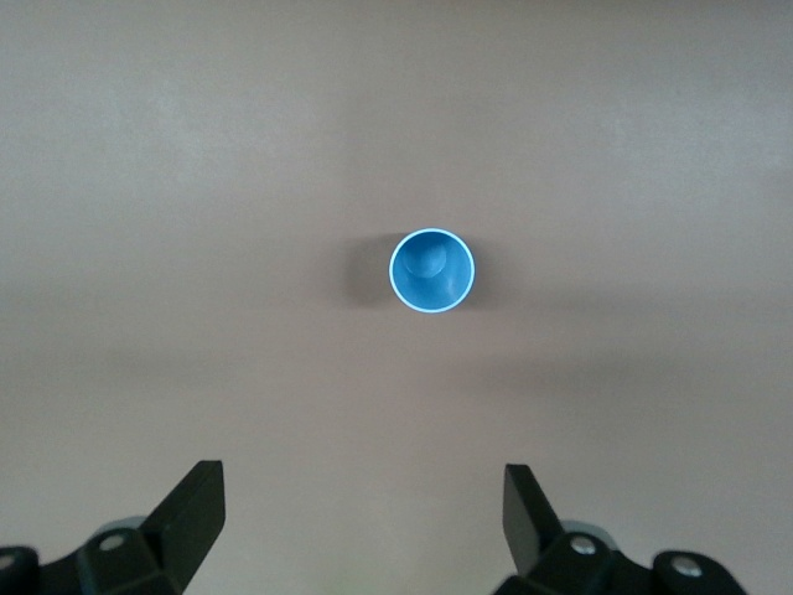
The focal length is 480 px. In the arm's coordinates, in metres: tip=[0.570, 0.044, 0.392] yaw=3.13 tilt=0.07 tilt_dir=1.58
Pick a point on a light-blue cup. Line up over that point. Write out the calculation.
Light-blue cup: pixel (430, 269)
Spot straight below the gripper: (386, 287)
Gap right in the image ≈ 0.051 m
Gap up in the image ≈ 0.021 m
Image right, in the arm's axes = (cos(yaw), sin(yaw)) = (cos(3.13), sin(3.13)) = (-1.000, 0.012)
Image up, in the arm's axes = (-sin(yaw), cos(yaw)) = (-0.012, -1.000)
Move = gap right × image right + gap up × image up = 0.051 × (-1.000, 0.012) + 0.021 × (-0.012, -1.000) = (-0.051, -0.020) m
New position = tip + move = (0.570, 0.044) + (-0.051, -0.020) = (0.519, 0.024) m
Length of the move = √((-0.051)² + (-0.020)²) = 0.055 m
Lined up before the move (within 0.02 m)? 0.055 ≥ 0.02, so no
